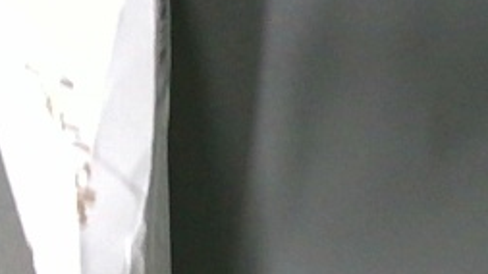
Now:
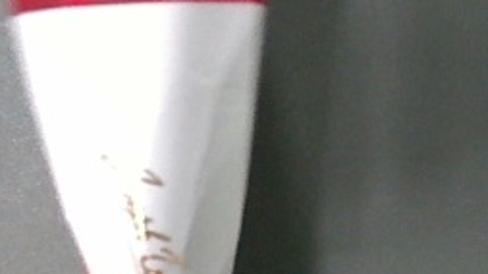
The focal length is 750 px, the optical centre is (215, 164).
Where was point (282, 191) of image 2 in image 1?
[243, 138]
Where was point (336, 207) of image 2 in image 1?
[290, 154]
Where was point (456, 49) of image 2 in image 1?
[401, 16]
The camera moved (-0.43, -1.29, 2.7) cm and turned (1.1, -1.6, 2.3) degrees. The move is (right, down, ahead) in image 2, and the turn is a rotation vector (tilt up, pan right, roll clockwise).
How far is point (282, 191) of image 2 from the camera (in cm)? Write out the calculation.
Same point in image 1: (243, 138)
Lens distortion: small
Without the rotation = (243, 138) rotated by (-1.1, 1.6, -2.3) degrees = (263, 151)
Disparity in y = 151 − 191 = -40 px
Pixels from centre = 151 − 164 = -13 px
Depth = (focal length × move down − pixels from centre × move ahead) / disparity = (750 × (-1.29) − (-13) × 2.7) / (-40) = (-967.5 − (-35.1)) / (-40) = -932.4 / (-40) = 23.3 cm
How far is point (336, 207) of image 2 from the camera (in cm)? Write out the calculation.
Same point in image 1: (290, 154)
Lens distortion: small
Without the rotation = (290, 154) rotated by (-1.1, 1.6, -2.3) degrees = (311, 165)
Disparity in y = 165 − 207 = -42 px
Pixels from centre = 165 − 164 = 1 px
Depth = (focal length × move down − pixels from centre × move ahead) / disparity = (750 × (-1.29) − 1 × 2.7) / (-42) = (-967.5 − 2.7) / (-42) = -970.2 / (-42) = 23.1 cm
